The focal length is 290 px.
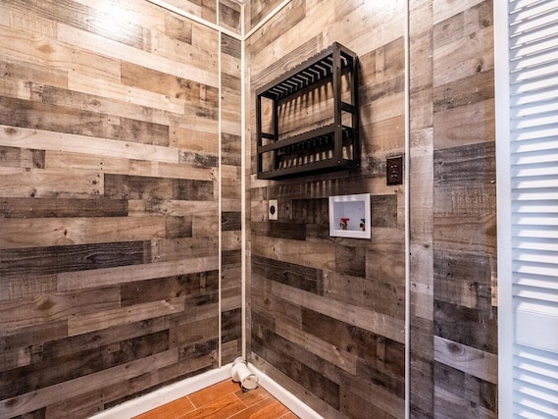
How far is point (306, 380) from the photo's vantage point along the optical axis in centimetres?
165

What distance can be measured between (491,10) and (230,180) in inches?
61.9

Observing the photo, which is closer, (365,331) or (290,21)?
(365,331)

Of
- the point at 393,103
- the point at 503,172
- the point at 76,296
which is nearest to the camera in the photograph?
the point at 503,172

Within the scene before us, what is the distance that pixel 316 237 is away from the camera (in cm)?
158

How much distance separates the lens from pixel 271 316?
1897 millimetres

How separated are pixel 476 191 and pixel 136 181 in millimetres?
1658

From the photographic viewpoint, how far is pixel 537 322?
34.4 inches

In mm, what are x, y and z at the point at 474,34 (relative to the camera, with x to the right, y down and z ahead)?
(677, -606, 1012)

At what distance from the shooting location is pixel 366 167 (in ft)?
4.40

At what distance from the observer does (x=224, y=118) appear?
6.63 ft

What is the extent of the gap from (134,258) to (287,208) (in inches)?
37.0

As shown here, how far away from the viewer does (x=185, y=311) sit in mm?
1851

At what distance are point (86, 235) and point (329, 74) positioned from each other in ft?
5.05

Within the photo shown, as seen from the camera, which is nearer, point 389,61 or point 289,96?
point 389,61

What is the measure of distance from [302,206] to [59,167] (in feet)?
4.22

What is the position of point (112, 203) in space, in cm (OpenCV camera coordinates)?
(-93, -3, 161)

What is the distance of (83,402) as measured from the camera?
1.54 metres

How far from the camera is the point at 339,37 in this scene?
4.77 feet

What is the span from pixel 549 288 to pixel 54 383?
212 centimetres

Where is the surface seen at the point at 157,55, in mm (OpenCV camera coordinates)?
(-737, -931, 1753)

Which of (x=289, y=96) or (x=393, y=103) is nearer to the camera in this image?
(x=393, y=103)

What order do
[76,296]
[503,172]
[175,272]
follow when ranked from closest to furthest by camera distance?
[503,172] < [76,296] < [175,272]
